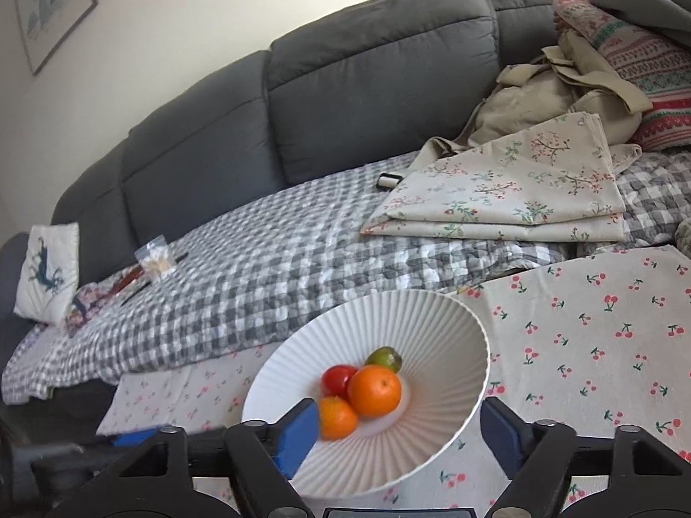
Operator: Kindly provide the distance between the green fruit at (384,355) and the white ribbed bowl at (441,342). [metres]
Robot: 0.050
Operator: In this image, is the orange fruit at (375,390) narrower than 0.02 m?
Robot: No.
